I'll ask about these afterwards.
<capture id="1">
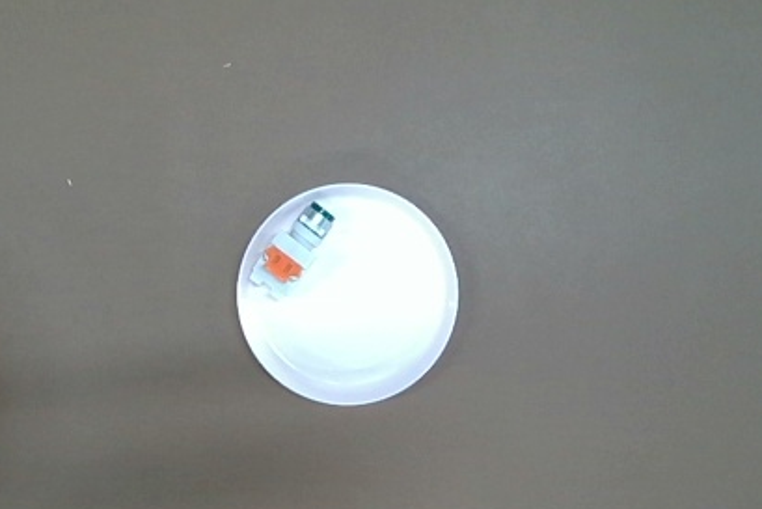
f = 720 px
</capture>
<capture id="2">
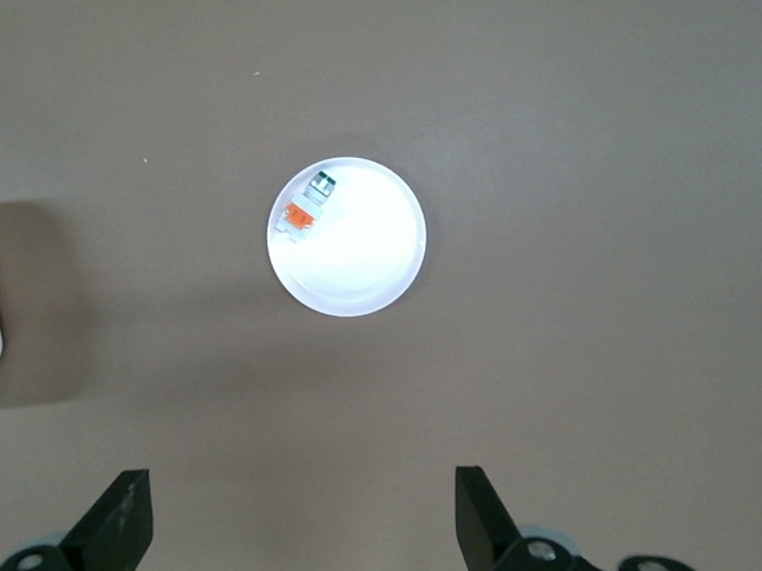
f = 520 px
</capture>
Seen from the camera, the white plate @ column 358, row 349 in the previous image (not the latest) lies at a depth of 24.5 inches.
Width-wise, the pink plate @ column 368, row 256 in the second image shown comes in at 7.3 inches.
